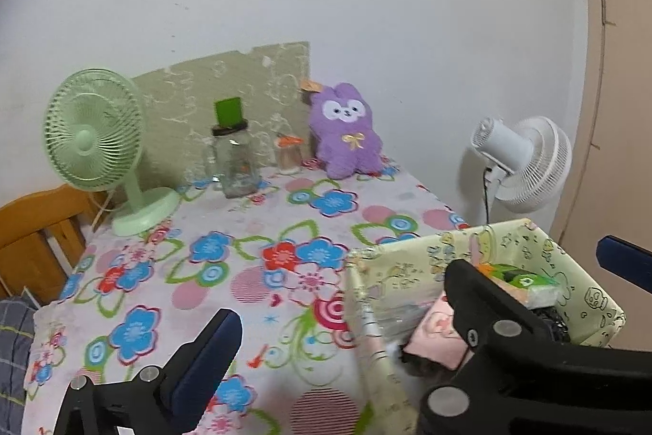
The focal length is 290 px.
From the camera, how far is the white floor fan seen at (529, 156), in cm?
It's about 67.1cm away.

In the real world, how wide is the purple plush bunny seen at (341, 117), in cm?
Close to 11.6cm.

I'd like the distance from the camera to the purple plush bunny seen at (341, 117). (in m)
It's about 0.566m away.

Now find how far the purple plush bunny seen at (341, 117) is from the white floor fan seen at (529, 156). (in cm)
The distance is about 49.7cm.

